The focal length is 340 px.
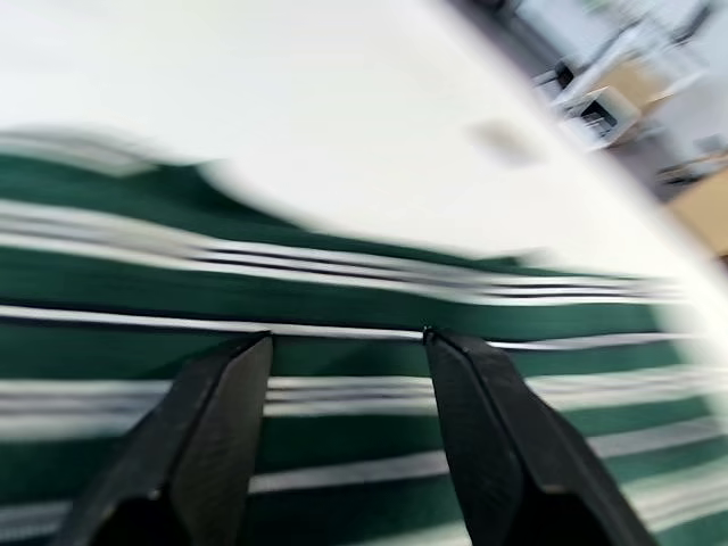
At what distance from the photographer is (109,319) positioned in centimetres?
8.9

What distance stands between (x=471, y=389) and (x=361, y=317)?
0.055 m

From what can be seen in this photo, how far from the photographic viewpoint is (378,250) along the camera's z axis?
13.8 cm

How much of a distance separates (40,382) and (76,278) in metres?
0.027

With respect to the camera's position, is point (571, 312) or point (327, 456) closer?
point (327, 456)

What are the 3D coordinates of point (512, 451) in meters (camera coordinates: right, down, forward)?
(0.024, 0.025, 0.055)

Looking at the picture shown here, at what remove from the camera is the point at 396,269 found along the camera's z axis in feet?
0.449

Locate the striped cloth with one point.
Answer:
(590, 340)

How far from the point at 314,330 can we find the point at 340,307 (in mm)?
13

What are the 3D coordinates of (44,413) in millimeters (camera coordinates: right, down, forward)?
(-73, 27, 79)

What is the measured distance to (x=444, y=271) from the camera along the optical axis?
0.148 m

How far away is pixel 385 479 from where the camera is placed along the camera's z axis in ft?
0.301

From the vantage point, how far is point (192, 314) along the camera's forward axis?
0.097 m

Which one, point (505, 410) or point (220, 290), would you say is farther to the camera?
point (220, 290)

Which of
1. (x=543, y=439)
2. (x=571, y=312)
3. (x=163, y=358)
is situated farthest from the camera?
(x=571, y=312)

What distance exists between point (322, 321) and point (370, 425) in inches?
1.38

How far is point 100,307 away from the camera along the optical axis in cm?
9.0

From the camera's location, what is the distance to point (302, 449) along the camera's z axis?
8.9 cm
